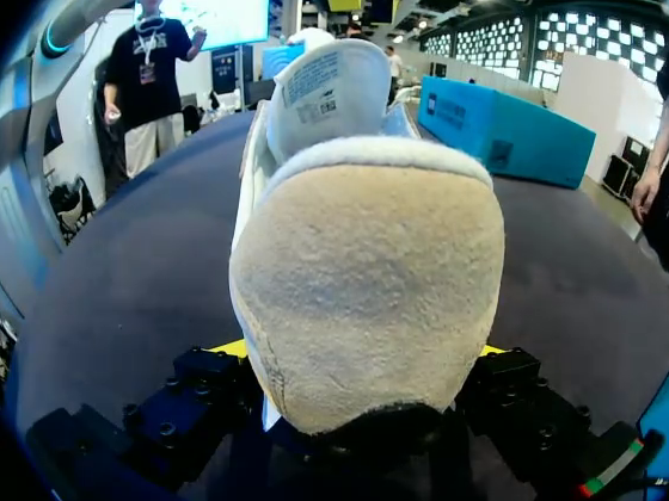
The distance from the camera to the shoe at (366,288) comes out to 0.053 meters.
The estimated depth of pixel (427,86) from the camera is 0.501 meters.
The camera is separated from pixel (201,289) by 0.173 meters.
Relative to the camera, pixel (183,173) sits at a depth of 0.353 meters.
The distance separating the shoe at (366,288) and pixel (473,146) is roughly 0.404 meters.
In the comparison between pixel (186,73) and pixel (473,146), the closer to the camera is pixel (473,146).
